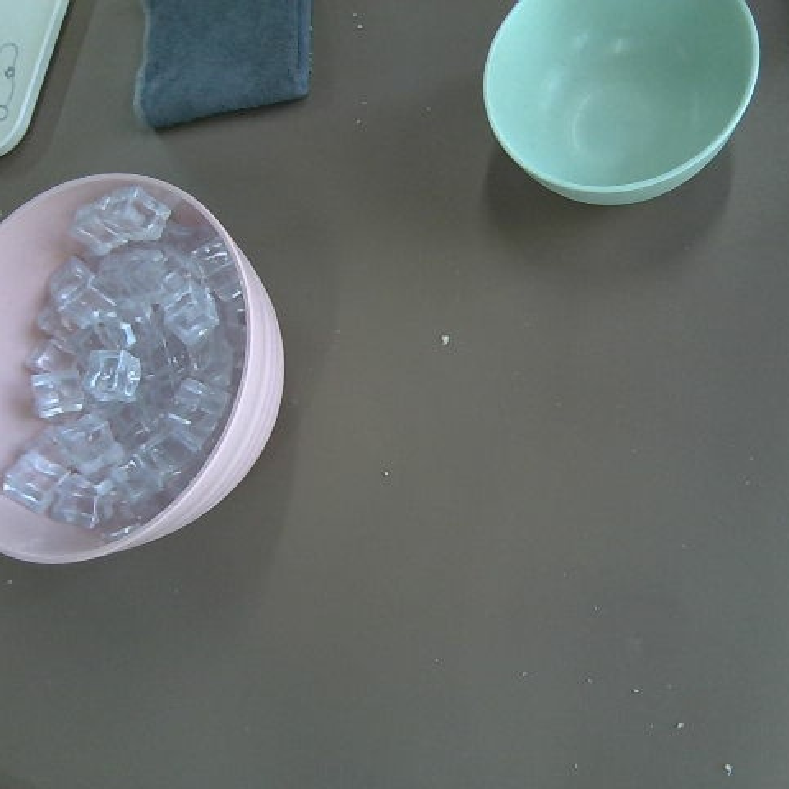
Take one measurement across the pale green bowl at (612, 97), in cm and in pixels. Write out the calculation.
Real size ≈ 12.8 cm
Opposite edges: (485, 102), (748, 102)
Size in pixels = 748 - 485 = 263 px
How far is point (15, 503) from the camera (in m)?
0.409
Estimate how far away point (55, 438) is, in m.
0.427
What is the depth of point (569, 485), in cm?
39.5
